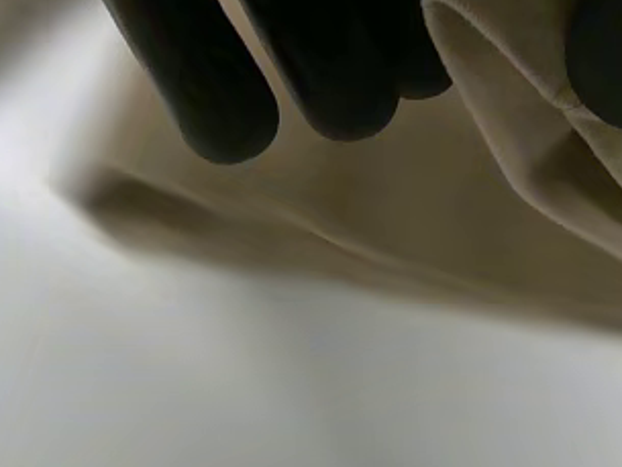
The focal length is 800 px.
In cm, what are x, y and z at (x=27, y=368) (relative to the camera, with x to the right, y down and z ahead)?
(-7.8, 3.7, 24.6)

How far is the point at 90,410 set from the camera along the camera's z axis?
0.24 m

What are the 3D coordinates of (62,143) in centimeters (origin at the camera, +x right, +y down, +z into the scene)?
(-8.0, -3.0, 27.6)

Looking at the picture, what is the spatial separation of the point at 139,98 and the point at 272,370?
0.10 metres

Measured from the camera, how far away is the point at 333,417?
0.757 feet

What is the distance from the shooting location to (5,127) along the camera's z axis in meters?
0.28

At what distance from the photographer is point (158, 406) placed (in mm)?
242

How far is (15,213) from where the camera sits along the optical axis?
26.4 centimetres

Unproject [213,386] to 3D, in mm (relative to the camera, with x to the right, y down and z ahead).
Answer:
(-27, 43, 240)

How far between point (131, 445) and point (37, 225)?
0.07 meters

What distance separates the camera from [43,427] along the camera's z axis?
0.25 m

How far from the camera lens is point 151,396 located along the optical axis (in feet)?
0.80

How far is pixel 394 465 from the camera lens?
22.4 cm

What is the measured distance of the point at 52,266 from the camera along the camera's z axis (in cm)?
25.5
